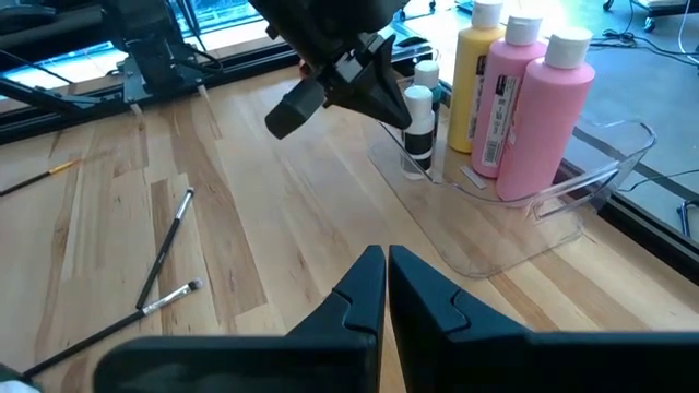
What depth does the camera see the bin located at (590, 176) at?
25.6 centimetres
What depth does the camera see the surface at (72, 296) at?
32.2 centimetres
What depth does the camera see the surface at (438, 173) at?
40.9 centimetres
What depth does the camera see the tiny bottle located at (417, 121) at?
35.2 centimetres
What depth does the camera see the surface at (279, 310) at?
29.8 centimetres
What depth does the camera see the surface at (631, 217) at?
32.0 centimetres
